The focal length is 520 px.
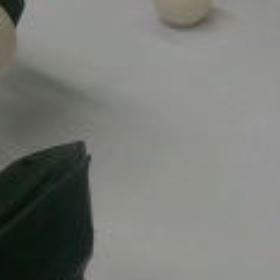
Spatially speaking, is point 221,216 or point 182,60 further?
point 182,60

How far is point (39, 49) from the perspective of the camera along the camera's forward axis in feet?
1.18

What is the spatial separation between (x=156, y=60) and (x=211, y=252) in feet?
0.51

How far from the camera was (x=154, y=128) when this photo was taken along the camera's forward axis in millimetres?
273

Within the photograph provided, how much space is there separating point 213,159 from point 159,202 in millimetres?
35

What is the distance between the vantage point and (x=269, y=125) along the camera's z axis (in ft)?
0.85

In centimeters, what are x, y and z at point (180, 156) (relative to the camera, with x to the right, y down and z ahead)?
(2.0, 0.8, 25.2)

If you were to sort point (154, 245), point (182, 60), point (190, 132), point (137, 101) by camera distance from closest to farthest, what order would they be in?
1. point (154, 245)
2. point (190, 132)
3. point (137, 101)
4. point (182, 60)

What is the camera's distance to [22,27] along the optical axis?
0.39m

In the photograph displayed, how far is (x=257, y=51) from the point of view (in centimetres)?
31.7

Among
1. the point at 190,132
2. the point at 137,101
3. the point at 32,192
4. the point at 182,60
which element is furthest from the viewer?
the point at 182,60

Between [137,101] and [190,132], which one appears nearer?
[190,132]

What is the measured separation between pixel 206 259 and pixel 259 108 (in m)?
0.10

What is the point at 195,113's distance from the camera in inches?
10.91

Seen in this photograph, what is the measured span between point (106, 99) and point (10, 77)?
6.9 cm

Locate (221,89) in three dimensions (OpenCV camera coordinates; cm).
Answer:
(4.6, -2.8, 29.1)

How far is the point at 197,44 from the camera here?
33.5cm

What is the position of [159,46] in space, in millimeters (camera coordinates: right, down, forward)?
(14, -60, 340)

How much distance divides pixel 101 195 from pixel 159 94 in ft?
0.26

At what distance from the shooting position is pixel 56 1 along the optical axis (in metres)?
0.42

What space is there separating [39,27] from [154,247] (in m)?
0.23

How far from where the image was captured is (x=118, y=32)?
1.195 feet

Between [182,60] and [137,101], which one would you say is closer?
[137,101]
